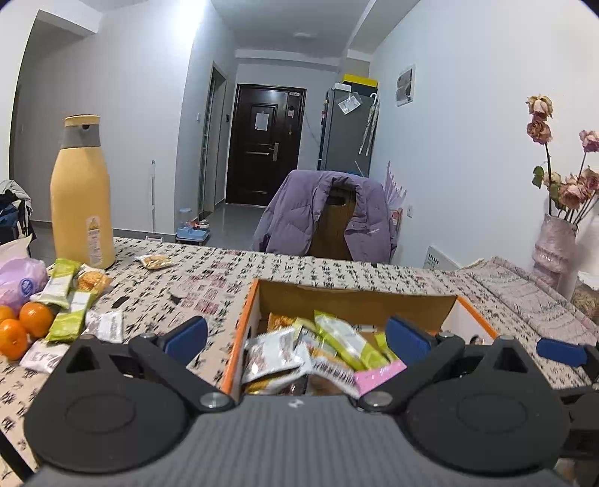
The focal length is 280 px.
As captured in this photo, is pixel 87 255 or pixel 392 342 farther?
pixel 87 255

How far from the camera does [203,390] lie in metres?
0.062

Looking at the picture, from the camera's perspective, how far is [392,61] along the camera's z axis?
7.232ft

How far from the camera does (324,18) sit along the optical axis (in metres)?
2.451

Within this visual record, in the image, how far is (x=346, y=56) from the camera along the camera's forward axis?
3.075 meters

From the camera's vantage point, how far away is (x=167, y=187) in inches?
97.62

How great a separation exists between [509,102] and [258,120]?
4101 millimetres

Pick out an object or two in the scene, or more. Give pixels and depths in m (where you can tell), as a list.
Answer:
- small packet (154, 261): 0.524 m
- purple jacket (295, 215): 1.176 m
- tall yellow bottle (82, 195): 0.394 m
- purple bag (21, 279)
- orange-edged cardboard box (356, 300): 0.398 m
- white packet (271, 354): 0.259 m

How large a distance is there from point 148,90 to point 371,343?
288.5 centimetres

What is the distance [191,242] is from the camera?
8.765 ft

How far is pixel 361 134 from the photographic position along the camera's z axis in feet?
9.311

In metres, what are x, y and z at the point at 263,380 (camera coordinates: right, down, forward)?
(-0.032, 0.121, 0.241)

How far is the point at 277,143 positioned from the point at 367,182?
11.861ft

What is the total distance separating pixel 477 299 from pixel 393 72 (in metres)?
2.538

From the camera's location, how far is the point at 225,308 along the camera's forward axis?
0.428 metres

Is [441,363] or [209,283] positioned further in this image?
[209,283]

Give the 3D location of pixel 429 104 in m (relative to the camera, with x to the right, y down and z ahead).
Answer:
(0.901, -0.986, 1.563)

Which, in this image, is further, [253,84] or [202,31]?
[253,84]
